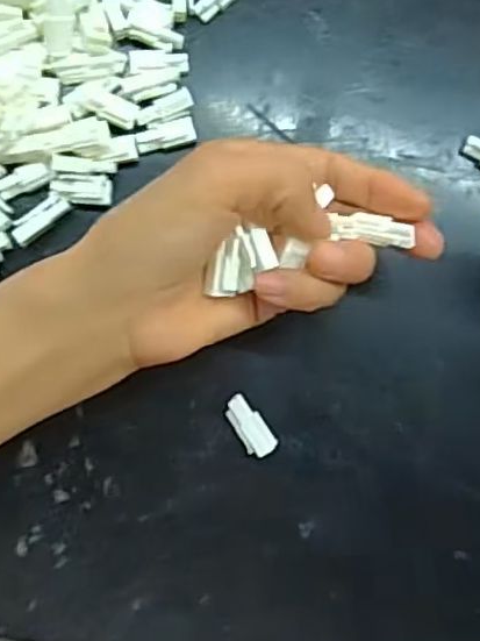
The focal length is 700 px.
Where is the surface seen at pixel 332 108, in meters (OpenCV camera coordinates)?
(0.042, -0.095, 0.305)

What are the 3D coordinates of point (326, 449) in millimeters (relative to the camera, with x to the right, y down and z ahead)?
(36, 53, 303)

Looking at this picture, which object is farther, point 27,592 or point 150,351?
point 27,592

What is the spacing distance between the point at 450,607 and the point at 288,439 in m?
0.09

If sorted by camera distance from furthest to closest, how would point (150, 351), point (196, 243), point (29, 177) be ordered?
1. point (29, 177)
2. point (150, 351)
3. point (196, 243)

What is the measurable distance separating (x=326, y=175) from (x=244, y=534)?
5.80 inches

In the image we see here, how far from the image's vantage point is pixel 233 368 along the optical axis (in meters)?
0.30

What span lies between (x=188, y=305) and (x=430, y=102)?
15.0cm

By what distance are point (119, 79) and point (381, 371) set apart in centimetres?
16.7

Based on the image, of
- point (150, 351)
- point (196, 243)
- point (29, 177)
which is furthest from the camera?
point (29, 177)

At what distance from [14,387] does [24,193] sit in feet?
0.29

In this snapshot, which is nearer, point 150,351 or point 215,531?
point 150,351

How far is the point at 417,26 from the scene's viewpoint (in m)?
0.31

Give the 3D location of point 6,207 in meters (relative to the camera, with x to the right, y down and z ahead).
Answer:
(-0.096, -0.046, 0.286)

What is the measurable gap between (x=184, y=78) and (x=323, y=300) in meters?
0.12

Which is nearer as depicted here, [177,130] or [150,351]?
[150,351]

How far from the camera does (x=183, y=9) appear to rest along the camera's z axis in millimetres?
292

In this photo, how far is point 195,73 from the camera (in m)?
0.29

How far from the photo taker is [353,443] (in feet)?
1.00

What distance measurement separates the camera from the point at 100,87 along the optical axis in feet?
0.94

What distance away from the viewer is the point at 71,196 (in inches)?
11.22

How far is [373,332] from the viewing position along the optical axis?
308 mm

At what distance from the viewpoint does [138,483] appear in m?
0.29
